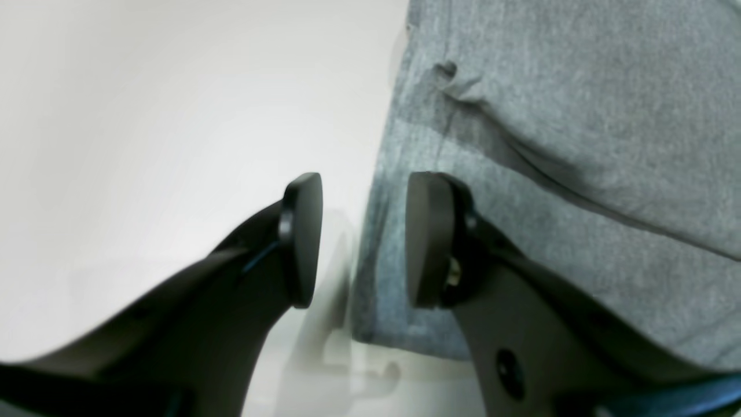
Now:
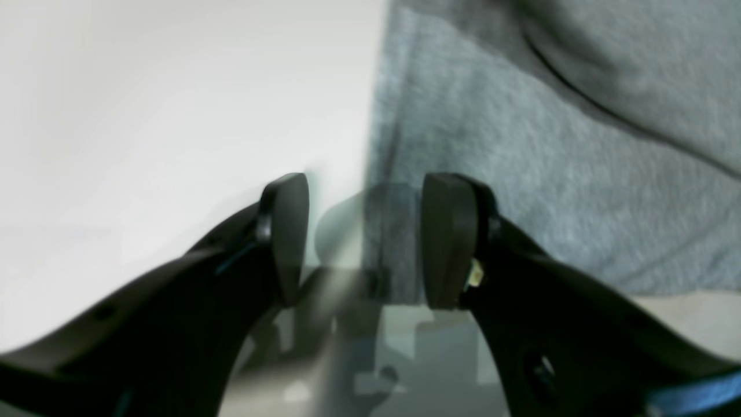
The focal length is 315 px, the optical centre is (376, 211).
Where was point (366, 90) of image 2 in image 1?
[365, 184]
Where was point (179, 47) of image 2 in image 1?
[240, 157]
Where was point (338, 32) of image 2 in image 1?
[348, 145]
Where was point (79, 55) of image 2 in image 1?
[182, 163]
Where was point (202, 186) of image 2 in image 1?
hidden
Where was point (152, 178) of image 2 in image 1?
[211, 240]
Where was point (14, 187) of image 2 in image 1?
[131, 241]
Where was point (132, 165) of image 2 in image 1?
[200, 231]
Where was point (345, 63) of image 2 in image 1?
[351, 166]
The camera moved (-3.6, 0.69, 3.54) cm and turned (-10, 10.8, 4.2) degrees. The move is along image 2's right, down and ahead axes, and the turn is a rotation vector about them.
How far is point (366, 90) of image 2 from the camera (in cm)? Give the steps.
Match in image 1: (365, 184)
Lens distortion: small
With the camera's turn undone = (365, 184) rotated by (10, -10.8, -4.2) degrees = (299, 129)
Parallax in x = 299 - 366 = -67 px
Pixels from centre = 299 - 376 = -77 px
Depth = (focal length × move right - pixels from centre × move ahead) / parallax = (315 × (-3.6) - (-77) × 3.54) / (-67) = (-1134 - (-272.58)) / (-67) = -861.42 / (-67) = 12.9 cm
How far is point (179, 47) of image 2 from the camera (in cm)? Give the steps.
Match in image 1: (240, 157)
Lens distortion: small
With the camera's turn undone = (240, 157) rotated by (10, -10.8, -4.2) degrees = (147, 103)
Parallax in y = 103 - 47 = 56 px
Pixels from centre = 103 - 211 = -108 px
Depth = (focal length × move down - pixels from centre × move ahead) / parallax = (315 × 0.69 - (-108) × 3.54) / 56 = (217.35 - (-382.32)) / 56 = 599.67 / 56 = 10.7 cm
